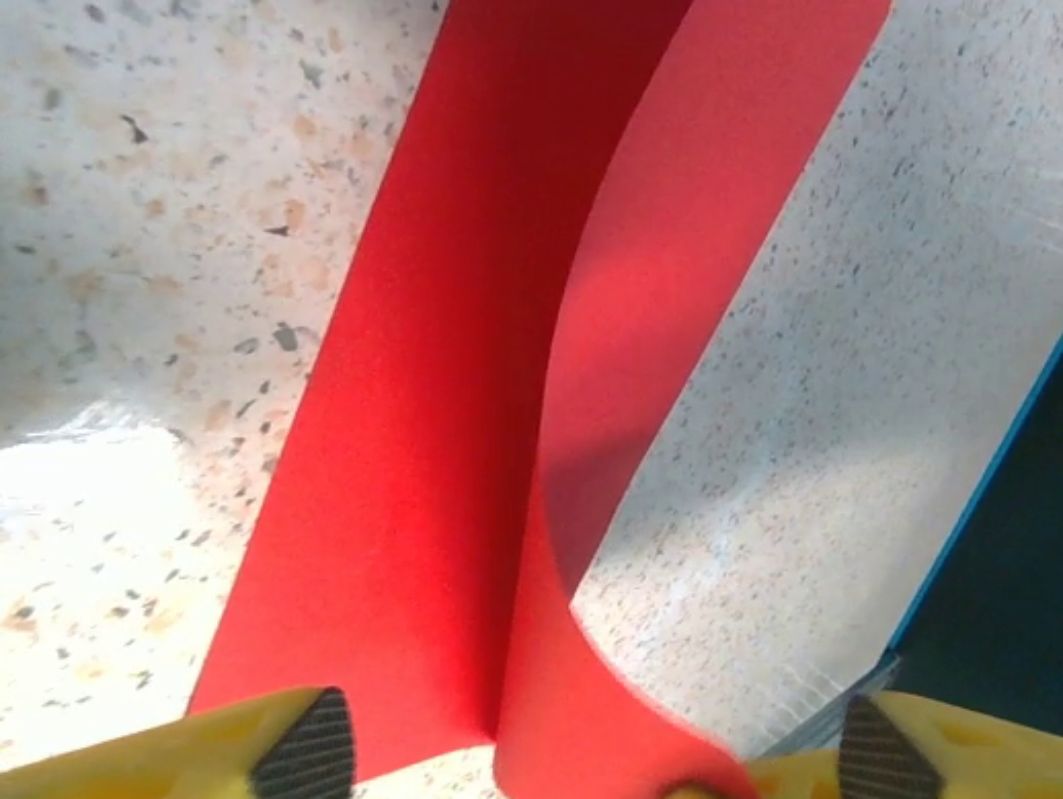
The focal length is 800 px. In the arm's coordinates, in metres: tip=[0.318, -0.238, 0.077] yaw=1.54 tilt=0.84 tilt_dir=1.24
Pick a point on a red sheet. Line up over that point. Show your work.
Red sheet: at (626, 101)
Where the gripper would land: (296, 465)
Error right in the image ≈ 0.076 m
Error up in the image ≈ 0.040 m
Image right, in the arm's axes = (cos(yaw), sin(yaw)) = (cos(1.54), sin(1.54)) = (0.031, 1.000)
Image up, in the arm's axes = (-sin(yaw), cos(yaw)) = (-1.000, 0.031)
Move = error right × image right + error up × image up = 0.076 × (0.031, 1.000) + 0.040 × (-1.000, 0.031) = (-0.038, 0.077) m
Goal = tip + move = (0.318, -0.238) + (-0.038, 0.077) = (0.280, -0.161) m
Distance to move = √((-0.038)² + 0.077²) = 0.086 m
Lined up already (within 0.02 m)? 0.086 ≥ 0.02, so no
